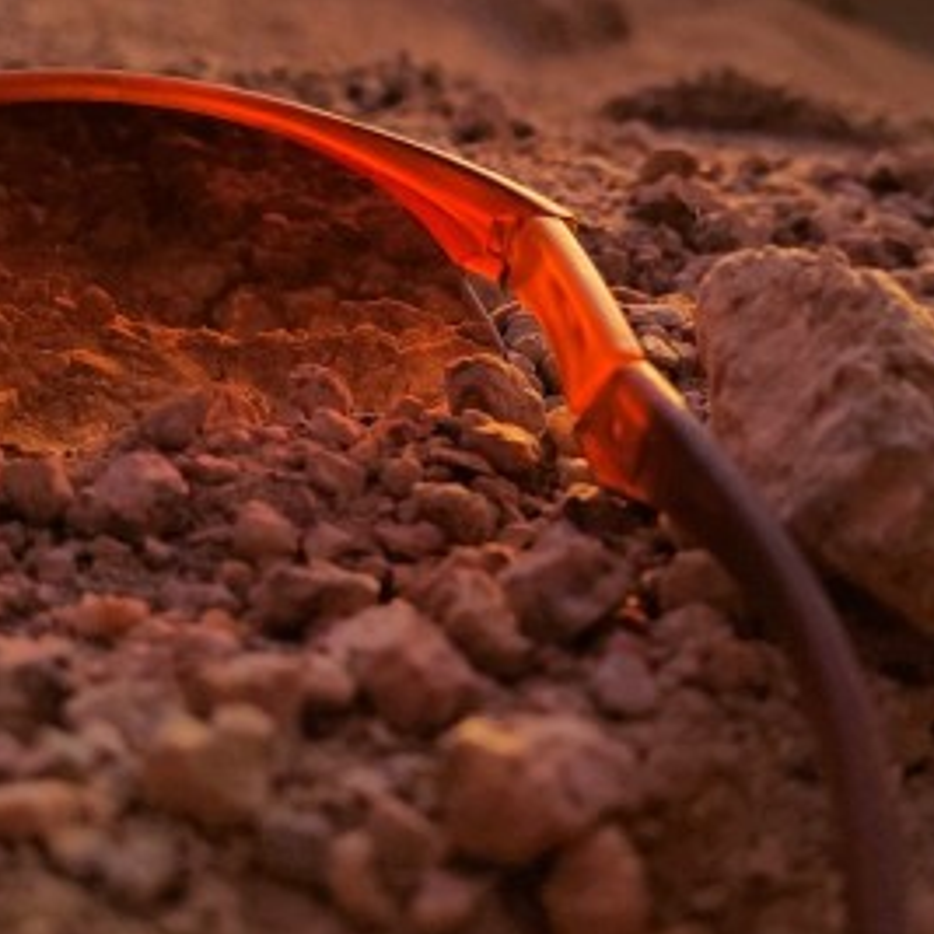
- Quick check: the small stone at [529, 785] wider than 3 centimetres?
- nope
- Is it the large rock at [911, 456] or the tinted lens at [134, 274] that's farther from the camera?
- the tinted lens
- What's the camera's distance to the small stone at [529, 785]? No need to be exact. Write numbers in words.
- twenty-one centimetres
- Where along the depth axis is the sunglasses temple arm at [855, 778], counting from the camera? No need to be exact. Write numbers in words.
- twenty centimetres
